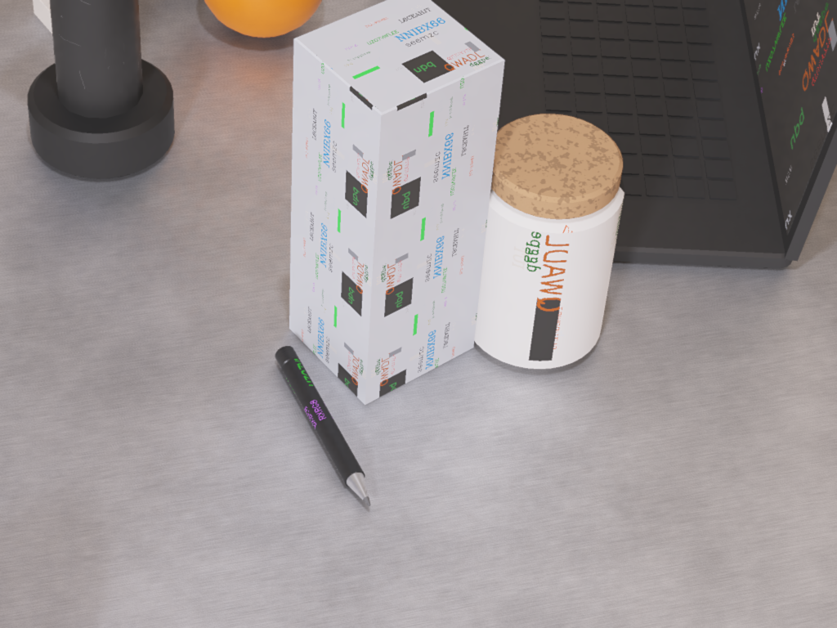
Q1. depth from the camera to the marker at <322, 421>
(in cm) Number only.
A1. 105.8

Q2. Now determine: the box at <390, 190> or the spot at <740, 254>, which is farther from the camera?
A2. spot at <740, 254>

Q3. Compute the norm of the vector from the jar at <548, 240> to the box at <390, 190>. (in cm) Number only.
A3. 9.9

